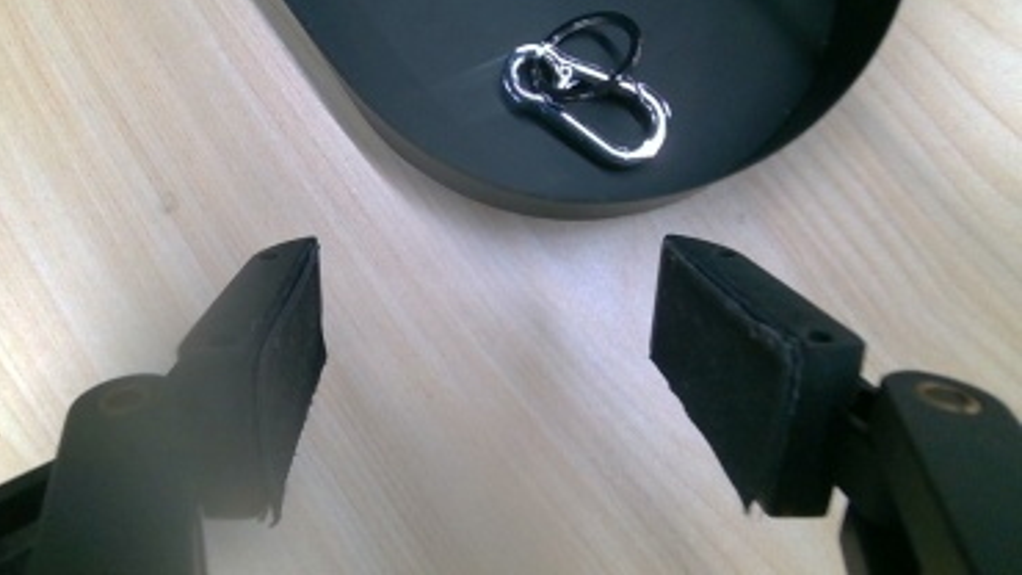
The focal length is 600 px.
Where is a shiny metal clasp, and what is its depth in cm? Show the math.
Position in the image: (548, 78)
Opposite edges: (558, 29), (614, 165)
Size in pixels = sqrt((614 - 558)^2 + (165 - 29)^2) = 147 px
True size: about 4.3 cm
Distance = focal length * true size / size in pixels = 600 * 4.3 / 147 = 17.6 cm
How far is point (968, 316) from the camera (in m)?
0.16
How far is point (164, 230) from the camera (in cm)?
17.2
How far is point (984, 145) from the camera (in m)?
0.17
